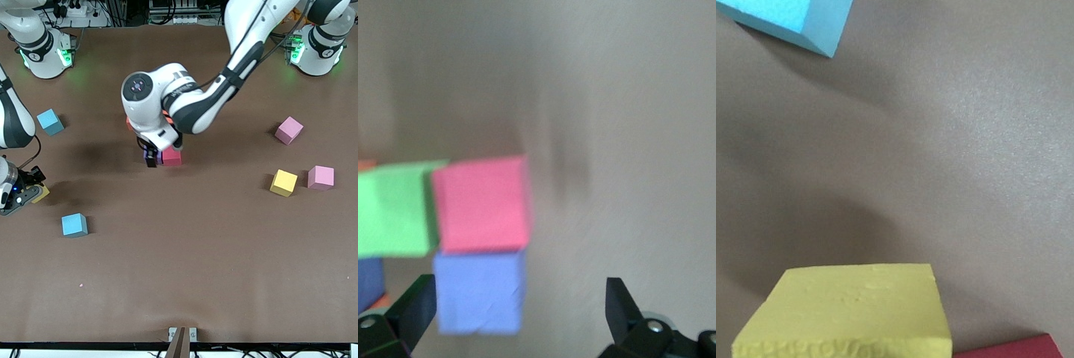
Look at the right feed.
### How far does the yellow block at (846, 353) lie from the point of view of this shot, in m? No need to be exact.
0.11 metres.

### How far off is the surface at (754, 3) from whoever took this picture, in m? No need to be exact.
0.15 metres.

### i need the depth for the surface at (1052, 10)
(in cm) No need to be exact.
20 centimetres.

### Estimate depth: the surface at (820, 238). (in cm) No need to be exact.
22 centimetres.

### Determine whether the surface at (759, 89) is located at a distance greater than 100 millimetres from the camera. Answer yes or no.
Yes.

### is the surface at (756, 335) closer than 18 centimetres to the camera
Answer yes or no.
Yes.

